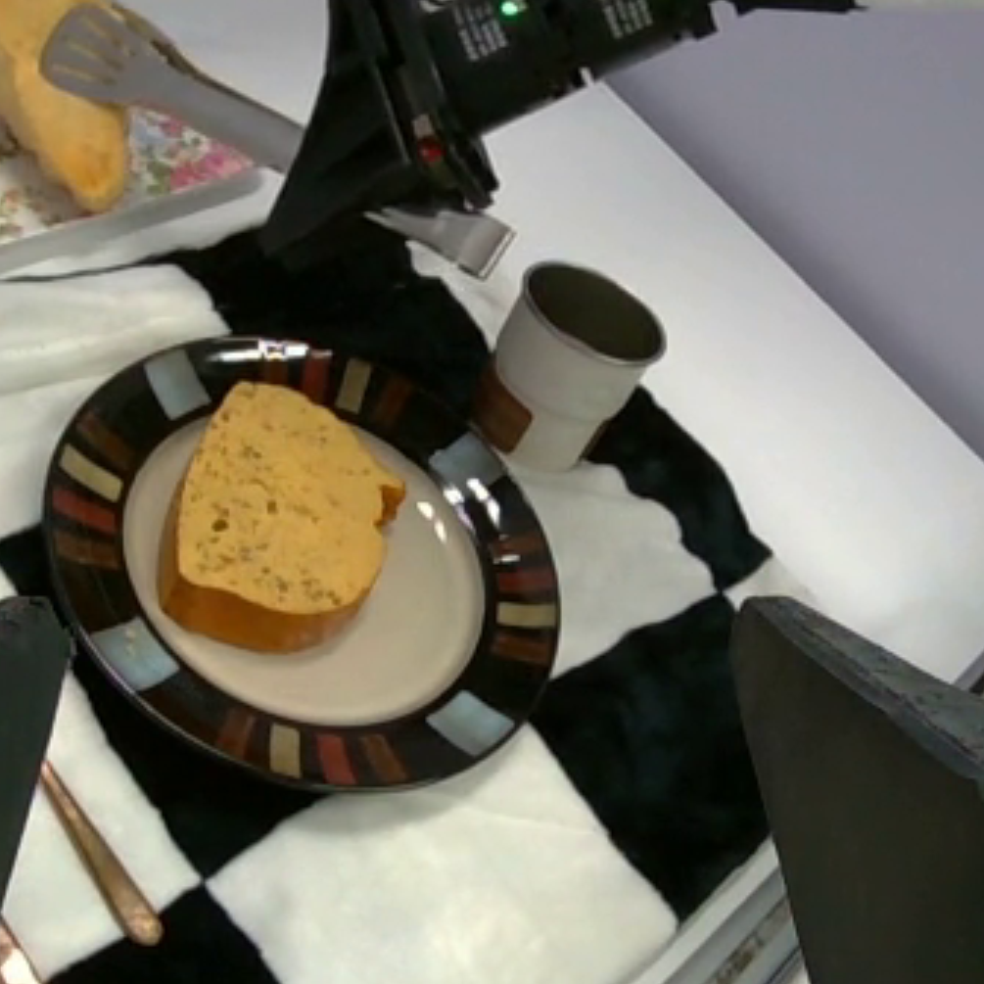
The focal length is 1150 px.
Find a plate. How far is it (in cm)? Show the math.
Position in the image: (439, 668)
Opposite edges: (60, 441), (543, 683)
Span in the image = √((543 − 60)² + (683 − 441)²) = 540 px
Actual span ≈ 21.8 cm
Distance = focal length × actual span / span in the image = 1150 × 21.8 / 540 = 46.4 cm
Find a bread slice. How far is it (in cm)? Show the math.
Position in the image: (274, 544)
Opposite edges: (180, 489), (383, 557)
Span in the image = √((383 − 180)² + (557 − 489)²) = 214 px
Actual span ≈ 8.6 cm
Distance = focal length × actual span / span in the image = 1150 × 8.6 / 214 = 46.2 cm
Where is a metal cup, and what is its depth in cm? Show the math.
Position in the image: (577, 348)
Opposite edges: (504, 326), (614, 409)
Span in the image = √((614 − 504)² + (409 − 326)²) = 138 px
Actual span ≈ 6.6 cm
Distance = focal length × actual span / span in the image = 1150 × 6.6 / 138 = 55.0 cm
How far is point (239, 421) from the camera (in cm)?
48.1
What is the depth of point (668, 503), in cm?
60.2
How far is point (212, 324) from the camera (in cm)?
52.9
